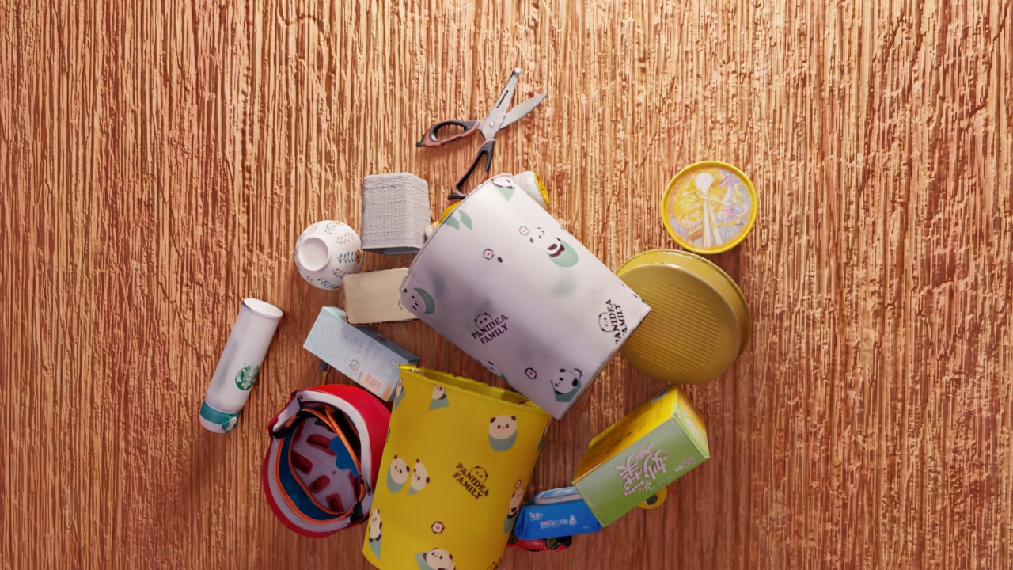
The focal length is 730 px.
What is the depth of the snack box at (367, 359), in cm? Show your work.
Opposite edges: (311, 327), (398, 381)
Real span: about 16.2 cm
Span in pixels = sqrt((398 - 311)^2 + (381 - 327)^2) = 102 px
Depth = focal length * real span / span in pixels = 730 * 16.2 / 102 = 115.9 cm
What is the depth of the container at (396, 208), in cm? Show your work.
Opposite edges: (396, 173), (396, 254)
Real span: about 12.4 cm
Span in pixels = 254 - 173 = 81 px
Depth = focal length * real span / span in pixels = 730 * 12.4 / 81 = 111.8 cm
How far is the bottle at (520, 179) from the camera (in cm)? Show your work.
Opposite edges: (427, 228), (549, 202)
Real span: about 18.7 cm
Span in pixels = sqrt((549 - 427)^2 + (228 - 202)^2) = 125 px
Depth = focal length * real span / span in pixels = 730 * 18.7 / 125 = 109.2 cm
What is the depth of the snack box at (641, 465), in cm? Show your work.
Opposite edges: (580, 495), (699, 415)
Real span: about 18.8 cm
Span in pixels = sqrt((699 - 580)^2 + (495 - 415)^2) = 143 px
Depth = focal length * real span / span in pixels = 730 * 18.8 / 143 = 96.0 cm
